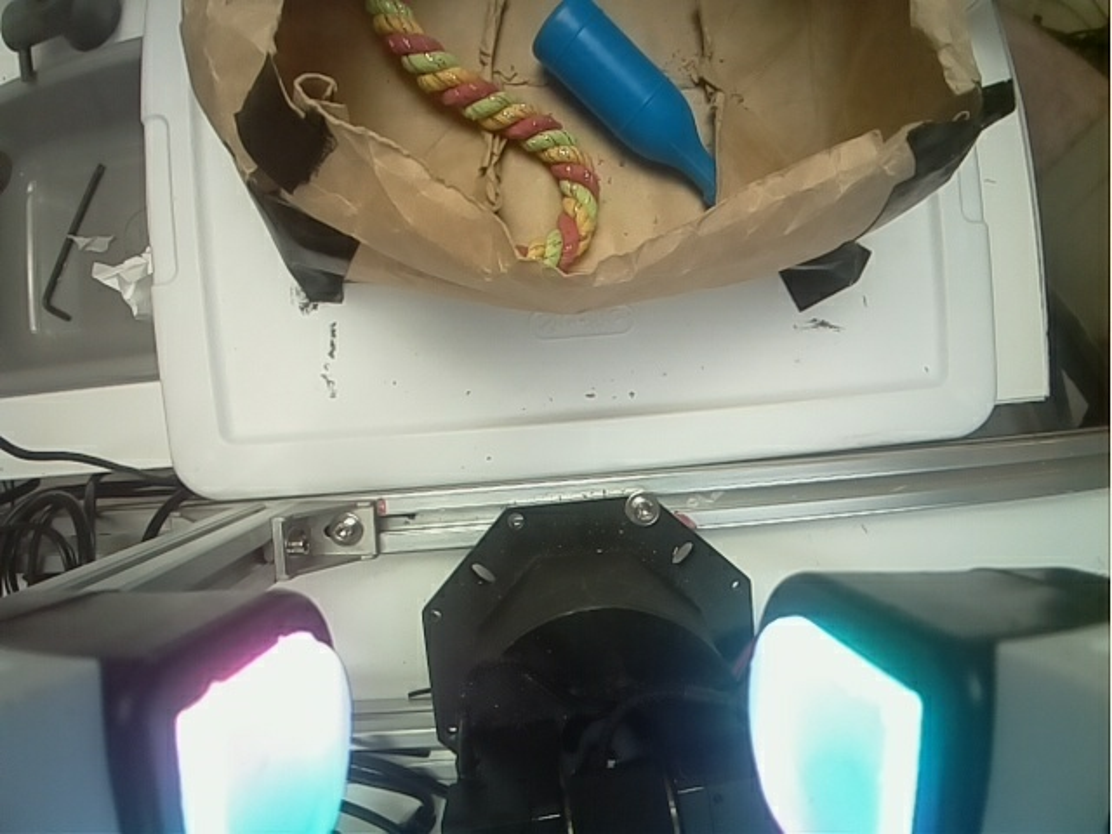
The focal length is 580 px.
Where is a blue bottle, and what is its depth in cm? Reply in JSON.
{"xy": [581, 47], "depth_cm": 24.3}
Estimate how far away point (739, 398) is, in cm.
28.1
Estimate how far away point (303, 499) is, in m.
0.300
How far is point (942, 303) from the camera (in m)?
0.273
